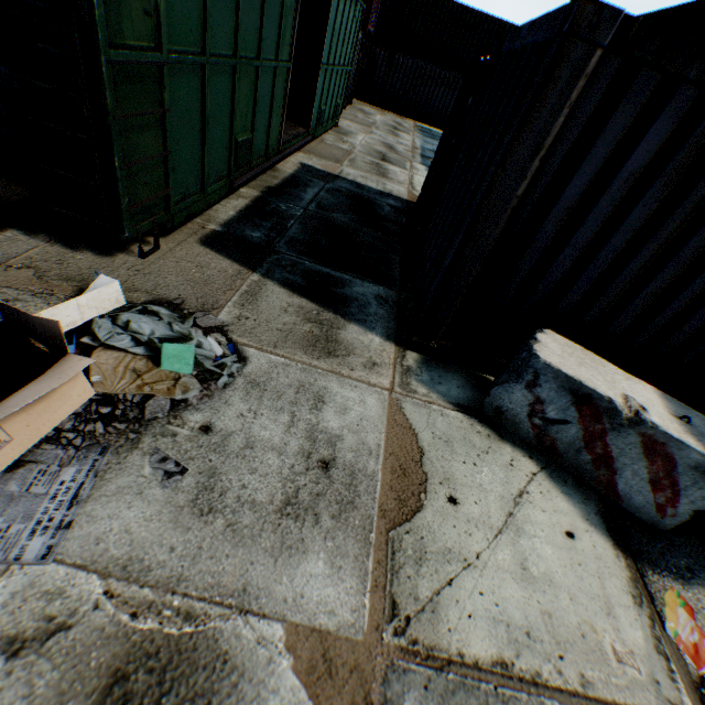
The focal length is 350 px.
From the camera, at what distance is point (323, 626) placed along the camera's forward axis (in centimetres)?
195

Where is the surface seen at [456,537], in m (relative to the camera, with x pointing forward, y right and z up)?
(2.55, 0.75, -1.34)

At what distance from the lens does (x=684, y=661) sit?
235 cm

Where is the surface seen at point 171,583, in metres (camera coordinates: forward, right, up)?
(1.91, -0.98, -1.25)

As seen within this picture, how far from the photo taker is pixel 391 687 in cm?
184

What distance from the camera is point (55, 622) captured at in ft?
5.49

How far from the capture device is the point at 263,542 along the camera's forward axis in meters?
2.18

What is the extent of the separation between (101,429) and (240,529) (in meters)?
1.20

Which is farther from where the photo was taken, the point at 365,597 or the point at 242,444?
the point at 242,444

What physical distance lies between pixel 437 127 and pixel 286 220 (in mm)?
22466

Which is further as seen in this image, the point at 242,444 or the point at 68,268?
the point at 68,268

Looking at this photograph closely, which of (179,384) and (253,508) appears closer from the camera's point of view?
(253,508)

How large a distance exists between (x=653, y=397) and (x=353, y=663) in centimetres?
317

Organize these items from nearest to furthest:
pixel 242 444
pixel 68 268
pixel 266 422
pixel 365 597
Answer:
1. pixel 365 597
2. pixel 242 444
3. pixel 266 422
4. pixel 68 268

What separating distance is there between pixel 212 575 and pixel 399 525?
1.23m

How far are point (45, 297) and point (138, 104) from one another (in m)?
1.95

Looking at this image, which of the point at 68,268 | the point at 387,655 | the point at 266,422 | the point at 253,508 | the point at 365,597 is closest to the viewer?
the point at 387,655

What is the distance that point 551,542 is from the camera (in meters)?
2.73

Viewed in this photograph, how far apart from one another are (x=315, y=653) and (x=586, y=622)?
72.5 inches

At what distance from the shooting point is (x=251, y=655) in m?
1.78

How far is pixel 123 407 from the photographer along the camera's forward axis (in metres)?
2.59

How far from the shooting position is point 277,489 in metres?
2.45

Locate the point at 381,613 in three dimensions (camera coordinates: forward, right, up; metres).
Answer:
(2.07, 0.17, -1.53)
